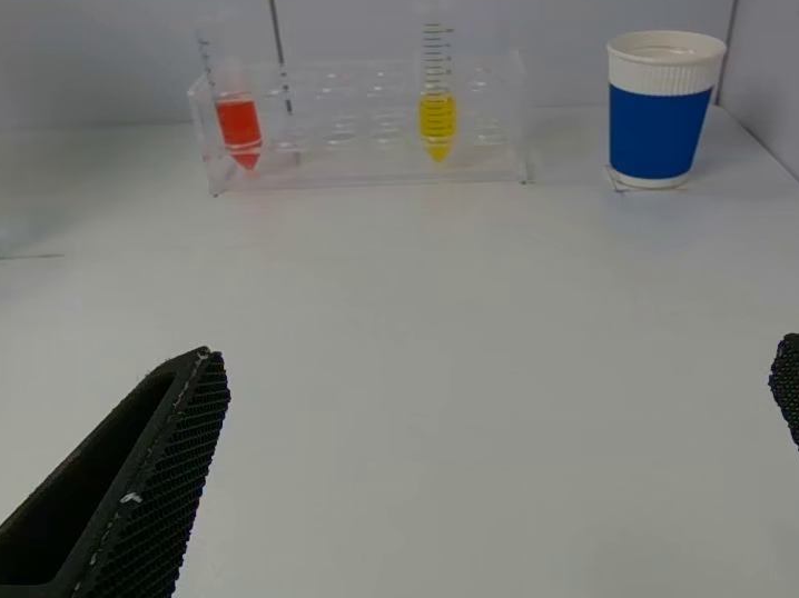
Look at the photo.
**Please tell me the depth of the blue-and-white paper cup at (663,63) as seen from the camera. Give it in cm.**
Looks like 45.4 cm.

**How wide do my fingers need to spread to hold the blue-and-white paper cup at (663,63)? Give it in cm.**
I'd say 6.2 cm.

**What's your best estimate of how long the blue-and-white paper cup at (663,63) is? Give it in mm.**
That's around 107 mm.

